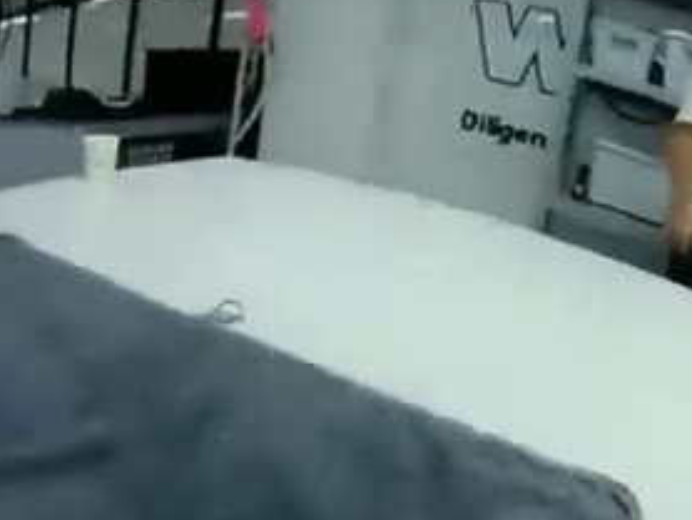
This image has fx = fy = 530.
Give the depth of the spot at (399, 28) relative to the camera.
2631 millimeters
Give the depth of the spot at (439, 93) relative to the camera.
2684 millimeters
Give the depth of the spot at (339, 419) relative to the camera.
320 millimeters
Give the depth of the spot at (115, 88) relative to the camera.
4280 millimeters
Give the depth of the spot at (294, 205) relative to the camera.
891 millimeters
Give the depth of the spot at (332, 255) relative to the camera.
656 millimeters
